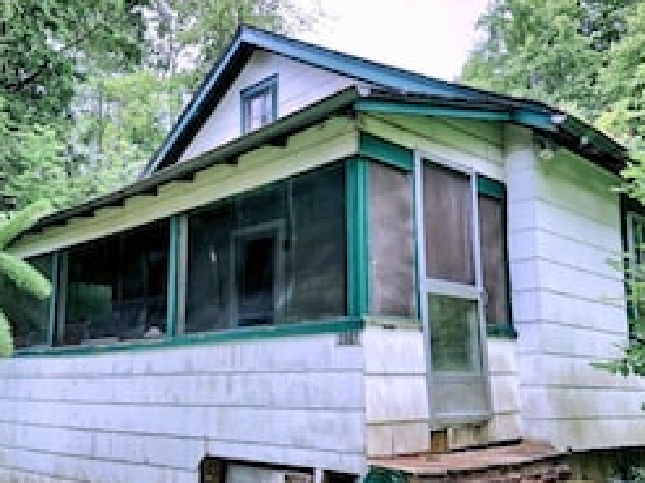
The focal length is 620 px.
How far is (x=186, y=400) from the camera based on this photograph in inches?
209

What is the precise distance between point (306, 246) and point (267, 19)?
1307cm

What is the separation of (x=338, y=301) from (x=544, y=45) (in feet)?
59.3

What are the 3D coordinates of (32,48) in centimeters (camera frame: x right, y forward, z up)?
(-227, 484, 149)

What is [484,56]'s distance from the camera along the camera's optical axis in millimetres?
22308

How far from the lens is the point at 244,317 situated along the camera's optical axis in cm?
514

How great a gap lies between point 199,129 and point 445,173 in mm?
4813

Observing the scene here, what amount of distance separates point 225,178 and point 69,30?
1.70 meters

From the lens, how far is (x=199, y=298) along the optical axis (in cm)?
560

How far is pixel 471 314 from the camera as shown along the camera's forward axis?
4999 millimetres

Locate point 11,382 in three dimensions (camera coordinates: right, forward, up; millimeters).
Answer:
(-4030, 7773, -1837)

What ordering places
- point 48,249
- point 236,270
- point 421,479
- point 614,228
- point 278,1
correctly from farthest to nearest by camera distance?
point 278,1
point 48,249
point 614,228
point 236,270
point 421,479

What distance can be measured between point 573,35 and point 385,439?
61.5 feet

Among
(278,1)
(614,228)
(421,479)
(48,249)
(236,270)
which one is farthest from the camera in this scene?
(278,1)

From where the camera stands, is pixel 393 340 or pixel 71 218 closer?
pixel 393 340

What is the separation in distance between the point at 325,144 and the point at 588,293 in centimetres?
298

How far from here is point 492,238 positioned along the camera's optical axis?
538 cm

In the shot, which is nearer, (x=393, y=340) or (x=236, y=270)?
(x=393, y=340)

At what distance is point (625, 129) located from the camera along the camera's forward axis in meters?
15.3

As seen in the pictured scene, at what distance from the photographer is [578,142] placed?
18.2 ft

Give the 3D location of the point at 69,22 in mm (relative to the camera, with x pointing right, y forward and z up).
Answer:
(-2026, 4963, 1727)

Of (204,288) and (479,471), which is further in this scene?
(204,288)

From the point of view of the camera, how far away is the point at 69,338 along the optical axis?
23.6ft
